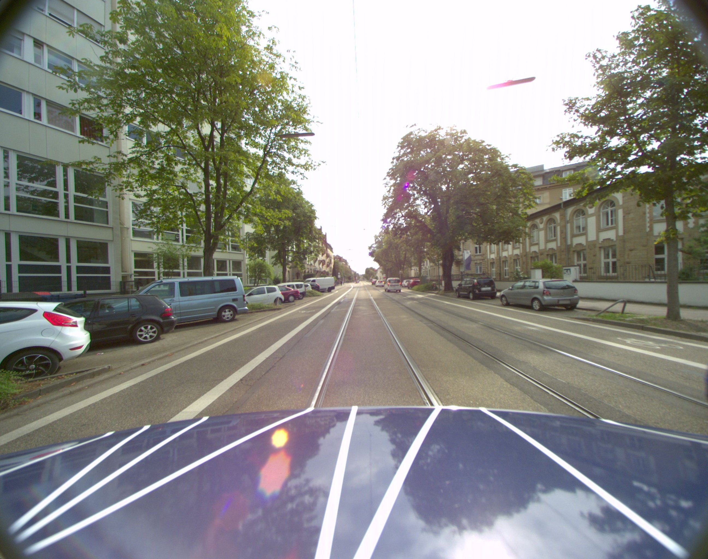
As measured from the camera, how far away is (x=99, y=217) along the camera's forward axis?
13.9 metres

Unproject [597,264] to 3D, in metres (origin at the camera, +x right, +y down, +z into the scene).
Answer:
(19.29, -1.45, 19.80)

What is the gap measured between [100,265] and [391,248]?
4514cm

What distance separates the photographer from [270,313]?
13.7m

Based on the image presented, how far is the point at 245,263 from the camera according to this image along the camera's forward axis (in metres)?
28.3

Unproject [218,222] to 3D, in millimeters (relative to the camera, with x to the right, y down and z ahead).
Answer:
(-6613, -2902, 12025)

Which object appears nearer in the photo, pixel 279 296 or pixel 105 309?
pixel 105 309

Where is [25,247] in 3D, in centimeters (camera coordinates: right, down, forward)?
(-1709, -182, 1287)

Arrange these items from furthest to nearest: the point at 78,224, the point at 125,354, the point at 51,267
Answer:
the point at 78,224
the point at 51,267
the point at 125,354

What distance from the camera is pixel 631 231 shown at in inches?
675

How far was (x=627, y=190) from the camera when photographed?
23.8 ft

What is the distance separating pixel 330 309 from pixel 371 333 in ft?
24.5

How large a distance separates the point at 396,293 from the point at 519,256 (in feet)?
51.0

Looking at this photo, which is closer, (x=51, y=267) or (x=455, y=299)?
(x=51, y=267)

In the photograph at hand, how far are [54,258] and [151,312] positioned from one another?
1283 cm

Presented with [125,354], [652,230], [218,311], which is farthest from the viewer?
[652,230]

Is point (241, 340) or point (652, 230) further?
point (652, 230)

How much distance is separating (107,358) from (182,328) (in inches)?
174

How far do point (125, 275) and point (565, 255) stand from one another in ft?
117

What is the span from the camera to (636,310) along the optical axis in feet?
33.7

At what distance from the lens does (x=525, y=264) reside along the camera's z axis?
93.4ft

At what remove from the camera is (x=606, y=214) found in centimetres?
1950

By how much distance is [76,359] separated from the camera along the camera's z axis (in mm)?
4713
